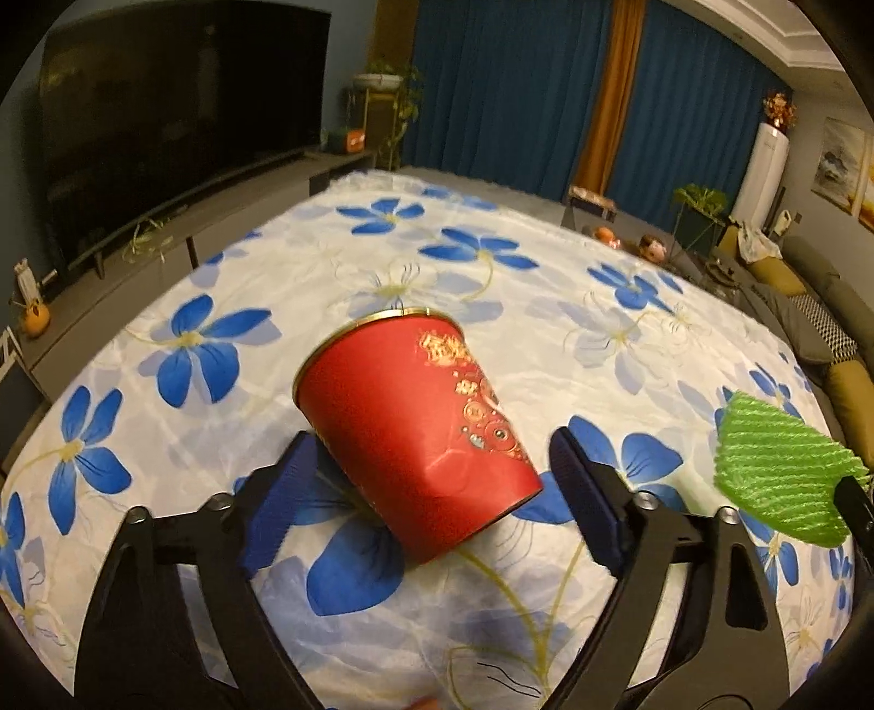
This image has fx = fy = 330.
Operator: Is the red paper cup too wide for a 10 cm grip? Answer yes or no.
Robot: No
Operator: Seen from the camera, does the red paper cup have to move closer or farther to get over to the flowered cloth at pixel x=546, y=339?
Robot: Farther
Operator: which direction does the flowered cloth at pixel x=546, y=339 need to be dragged to reach the red paper cup, right or left?
Robot: Left
